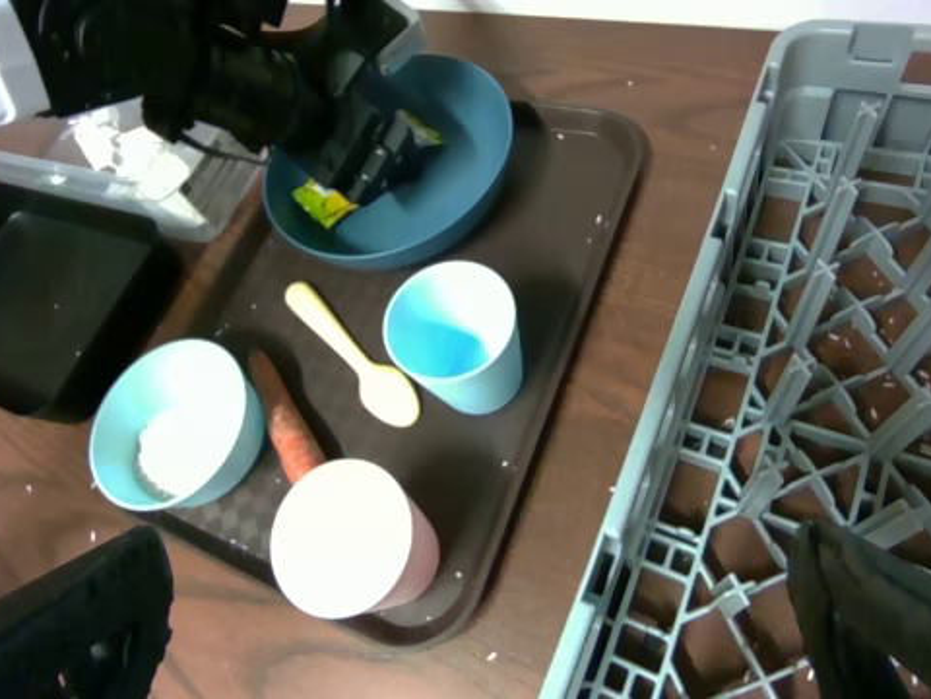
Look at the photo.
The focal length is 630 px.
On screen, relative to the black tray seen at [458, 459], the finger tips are lower.
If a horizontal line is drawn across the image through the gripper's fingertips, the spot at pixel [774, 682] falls below it.
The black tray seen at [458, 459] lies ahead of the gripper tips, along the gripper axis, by 26.7 centimeters.
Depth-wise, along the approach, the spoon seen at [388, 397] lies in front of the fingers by 30.5 centimeters.
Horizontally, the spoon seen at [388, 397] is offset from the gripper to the left.
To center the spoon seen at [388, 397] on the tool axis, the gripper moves 5.6 centimeters left and 13.9 centimeters down.
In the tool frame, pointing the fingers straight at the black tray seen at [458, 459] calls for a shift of 0.7 centimeters left and 16.2 centimeters down.
